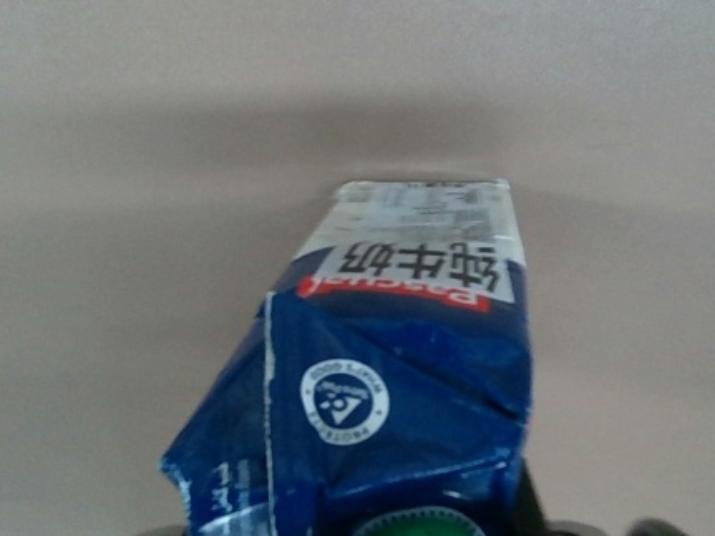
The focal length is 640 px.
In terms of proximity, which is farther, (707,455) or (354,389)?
(707,455)

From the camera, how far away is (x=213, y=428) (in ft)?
0.389

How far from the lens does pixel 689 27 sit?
0.251 metres

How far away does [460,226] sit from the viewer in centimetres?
21.6

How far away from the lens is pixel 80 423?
36.1cm

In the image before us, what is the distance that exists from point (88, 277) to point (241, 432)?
0.241m

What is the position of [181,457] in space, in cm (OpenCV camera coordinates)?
(-3.0, 3.3, 11.4)

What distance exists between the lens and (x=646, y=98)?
263 mm

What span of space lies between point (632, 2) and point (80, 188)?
26.2 centimetres

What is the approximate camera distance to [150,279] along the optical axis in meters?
0.326

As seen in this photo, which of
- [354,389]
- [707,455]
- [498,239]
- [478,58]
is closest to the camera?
[354,389]

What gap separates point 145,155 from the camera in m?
0.304

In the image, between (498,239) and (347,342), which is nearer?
(347,342)

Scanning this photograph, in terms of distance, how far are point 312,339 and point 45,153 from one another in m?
0.235

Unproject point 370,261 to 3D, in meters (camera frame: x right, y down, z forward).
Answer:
(0.004, -0.002, 0.176)

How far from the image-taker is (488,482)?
11.8 cm

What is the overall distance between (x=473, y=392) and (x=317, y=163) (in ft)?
0.612

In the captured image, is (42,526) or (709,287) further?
(42,526)

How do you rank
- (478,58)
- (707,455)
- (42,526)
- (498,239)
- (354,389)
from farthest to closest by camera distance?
(42,526), (707,455), (478,58), (498,239), (354,389)

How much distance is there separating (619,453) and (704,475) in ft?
0.152

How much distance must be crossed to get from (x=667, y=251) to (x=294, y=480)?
0.765 feet

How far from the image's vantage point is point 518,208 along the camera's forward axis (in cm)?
28.7

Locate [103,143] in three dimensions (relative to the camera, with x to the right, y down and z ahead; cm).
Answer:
(-11.6, -5.8, 30.6)
